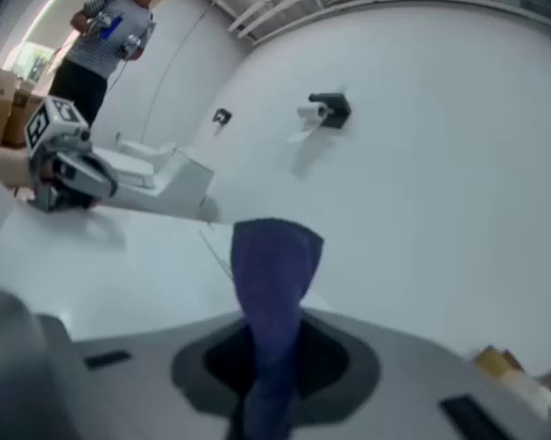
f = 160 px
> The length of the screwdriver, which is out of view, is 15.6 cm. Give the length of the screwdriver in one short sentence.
The screwdriver is 15.6 cm long.
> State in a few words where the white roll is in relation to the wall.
on a black holder on the wall
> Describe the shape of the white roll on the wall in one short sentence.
The white roll is cylindrical.
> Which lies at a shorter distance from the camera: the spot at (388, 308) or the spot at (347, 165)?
The spot at (388, 308)
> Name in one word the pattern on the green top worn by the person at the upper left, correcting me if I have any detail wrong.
Striped
